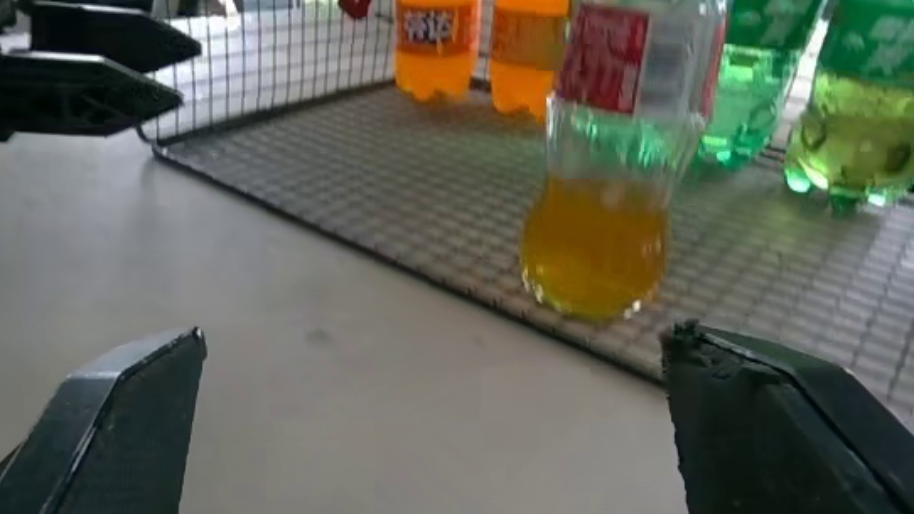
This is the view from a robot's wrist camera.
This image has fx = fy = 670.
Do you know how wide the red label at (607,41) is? 25 millimetres
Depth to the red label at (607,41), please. 213 millimetres
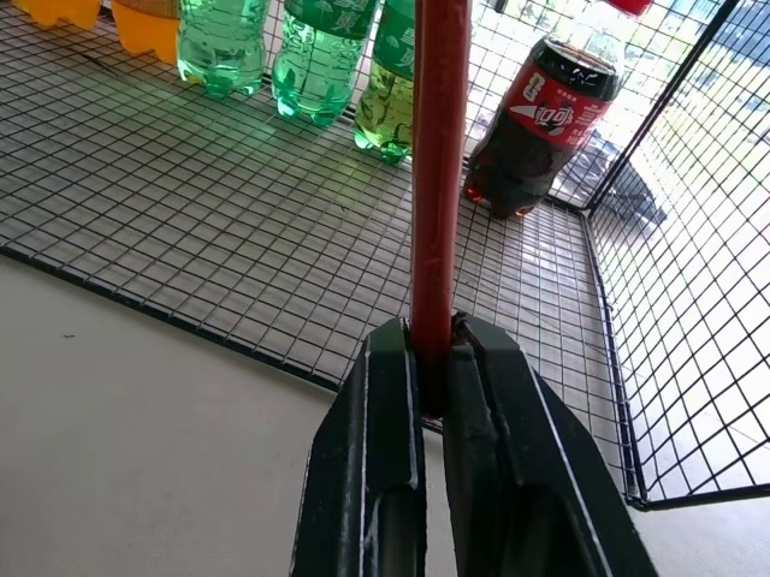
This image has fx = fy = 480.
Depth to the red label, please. 287 millimetres
